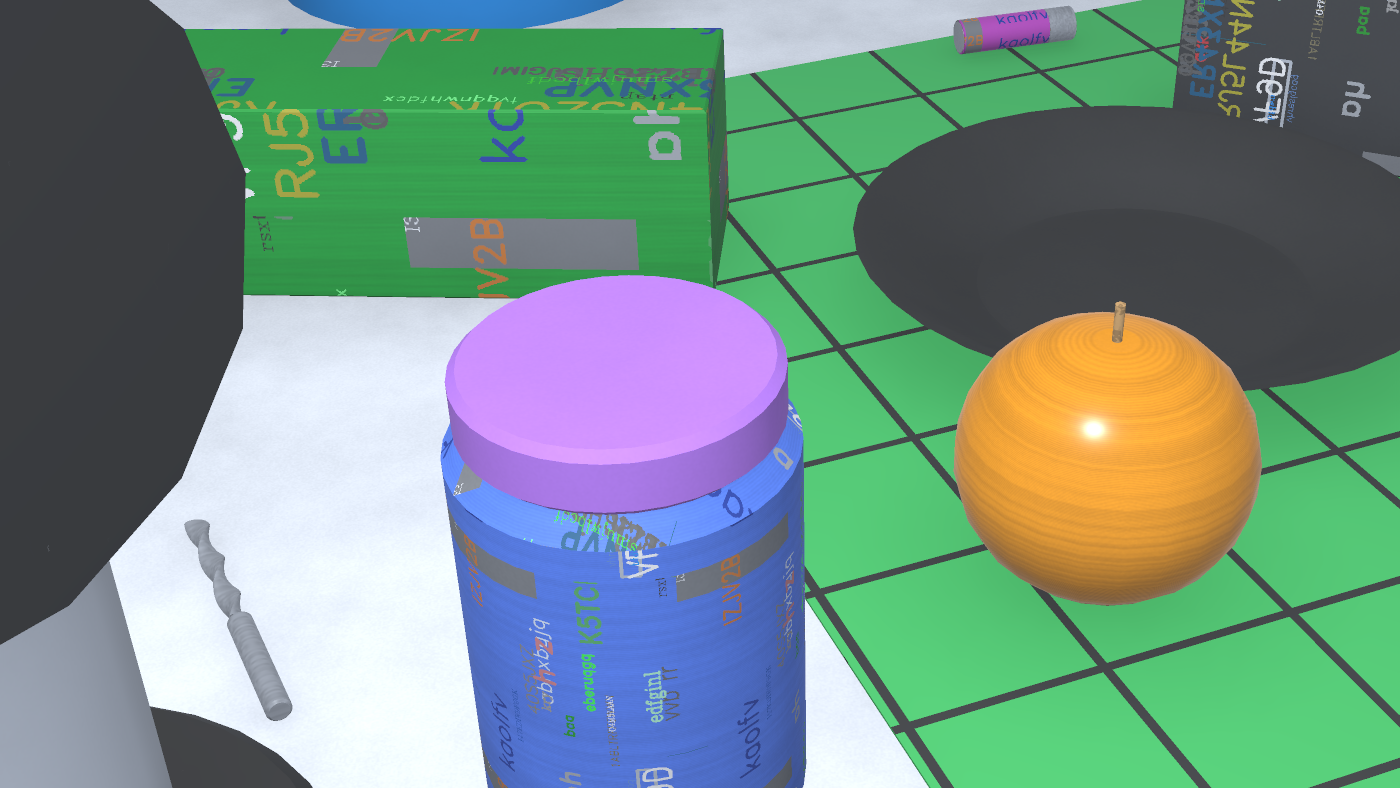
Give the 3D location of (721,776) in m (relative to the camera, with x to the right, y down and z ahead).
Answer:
(0.004, 0.080, 0.379)

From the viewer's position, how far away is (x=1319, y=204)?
0.617 metres

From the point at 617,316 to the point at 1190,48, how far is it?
1.222ft

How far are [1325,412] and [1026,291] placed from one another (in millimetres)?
104

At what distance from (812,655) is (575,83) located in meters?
0.221

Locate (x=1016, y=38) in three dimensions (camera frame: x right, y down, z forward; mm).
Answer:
(132, -149, 762)

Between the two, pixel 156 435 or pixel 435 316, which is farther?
pixel 435 316

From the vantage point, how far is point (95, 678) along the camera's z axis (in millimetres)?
303

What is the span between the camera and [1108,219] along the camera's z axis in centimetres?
63.3

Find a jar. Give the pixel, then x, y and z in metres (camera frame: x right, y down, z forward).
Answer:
(630, 538), at (-0.013, 0.027, 0.341)

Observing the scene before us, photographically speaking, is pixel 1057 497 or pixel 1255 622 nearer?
pixel 1057 497

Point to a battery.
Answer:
(1014, 29)

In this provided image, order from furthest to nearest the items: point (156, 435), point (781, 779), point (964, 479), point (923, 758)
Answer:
point (964, 479), point (923, 758), point (781, 779), point (156, 435)

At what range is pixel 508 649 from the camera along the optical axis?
0.365 meters

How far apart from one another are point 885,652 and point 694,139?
0.190 meters

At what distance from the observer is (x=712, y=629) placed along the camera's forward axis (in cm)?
35.7

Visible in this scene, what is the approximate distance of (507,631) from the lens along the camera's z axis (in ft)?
1.189

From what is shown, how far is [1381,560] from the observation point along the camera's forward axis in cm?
48.1

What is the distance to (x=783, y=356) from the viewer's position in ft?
1.181
